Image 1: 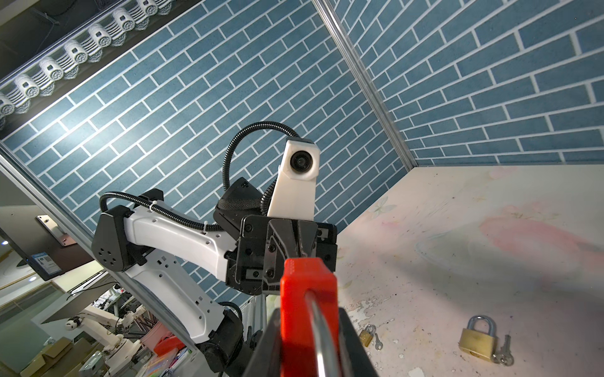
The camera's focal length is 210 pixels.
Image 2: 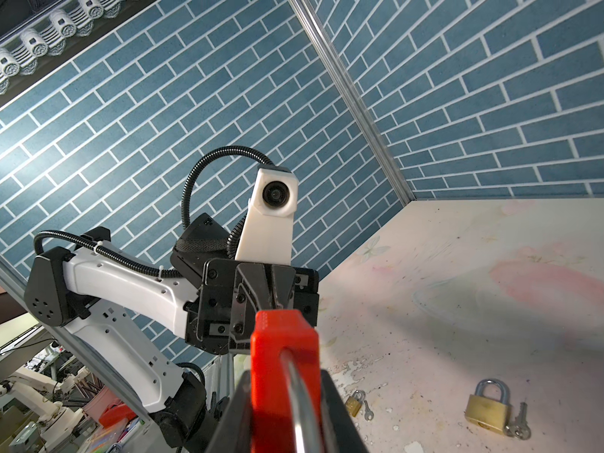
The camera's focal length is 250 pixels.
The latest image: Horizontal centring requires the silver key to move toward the left.
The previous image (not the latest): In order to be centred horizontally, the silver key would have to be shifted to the left.
